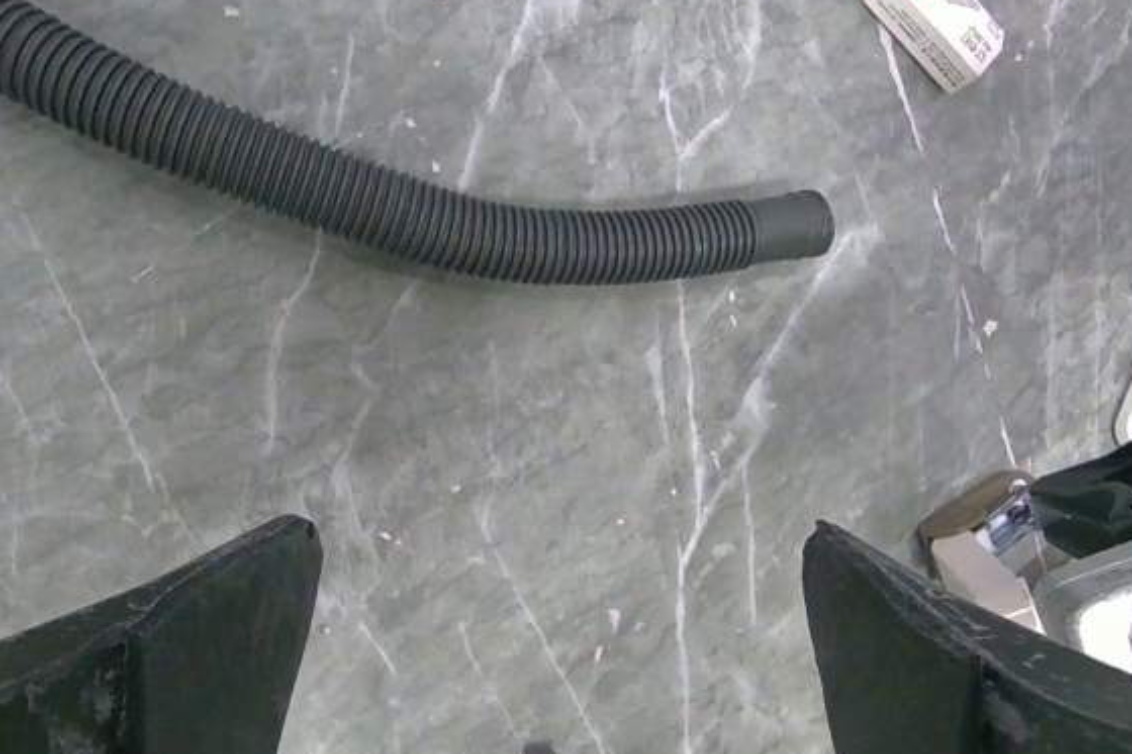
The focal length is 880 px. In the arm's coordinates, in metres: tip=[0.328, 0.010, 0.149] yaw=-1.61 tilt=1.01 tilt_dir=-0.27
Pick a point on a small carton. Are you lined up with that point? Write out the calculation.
Small carton: pixel (924, 5)
Going straight down, the gripper lands at: (421, 518)
Error right in the picture ~ 0.185 m
Error up in the picture ~ 0.200 m
Picture right, in the arm's axes = (cos(yaw), sin(yaw)) = (cos(-1.61), sin(-1.61)) = (-0.039, -0.999)
Picture up, in the arm's axes = (-sin(yaw), cos(yaw)) = (0.999, -0.039)
Move = error right * picture right + error up * picture up = 0.185 * (-0.039, -0.999) + 0.200 * (0.999, -0.039) = (0.193, -0.193) m
New position = tip + move = (0.328, 0.010) + (0.193, -0.193) = (0.521, -0.183) m
Length of the move = sqrt(0.193**2 + (-0.193)**2) = 0.273 m
Lined up (within 0.02 m)? 0.273 >= 0.02, so no
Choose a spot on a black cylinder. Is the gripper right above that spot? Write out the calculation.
Black cylinder: pixel (496, 241)
Going straight down, the gripper lands at: (421, 518)
Error right in the picture ~ 0.017 m
Error up in the picture ~ 0.086 m
Picture right, in the arm's axes = (cos(yaw), sin(yaw)) = (cos(-1.61), sin(-1.61)) = (-0.039, -0.999)
Picture up, in the arm's axes = (-sin(yaw), cos(yaw)) = (0.999, -0.039)
Move = error right * picture right + error up * picture up = 0.017 * (-0.039, -0.999) + 0.086 * (0.999, -0.039) = (0.085, -0.020) m
New position = tip + move = (0.328, 0.010) + (0.085, -0.020) = (0.413, -0.010) m
Length of the move = sqrt(0.085**2 + (-0.020)**2) = 0.087 m
Lined up (within 0.02 m)? 0.087 >= 0.02, so no
